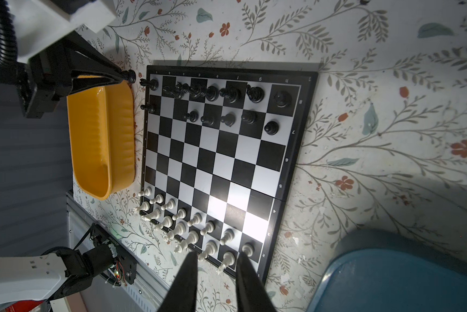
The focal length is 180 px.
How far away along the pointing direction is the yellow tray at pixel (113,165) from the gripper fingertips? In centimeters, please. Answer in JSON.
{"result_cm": 25.3}
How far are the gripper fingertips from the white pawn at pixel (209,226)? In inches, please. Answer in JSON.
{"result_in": 7.8}
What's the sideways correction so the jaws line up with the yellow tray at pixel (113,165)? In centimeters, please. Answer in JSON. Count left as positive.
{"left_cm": 19.9}
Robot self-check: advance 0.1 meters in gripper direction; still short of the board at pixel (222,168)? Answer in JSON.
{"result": true}
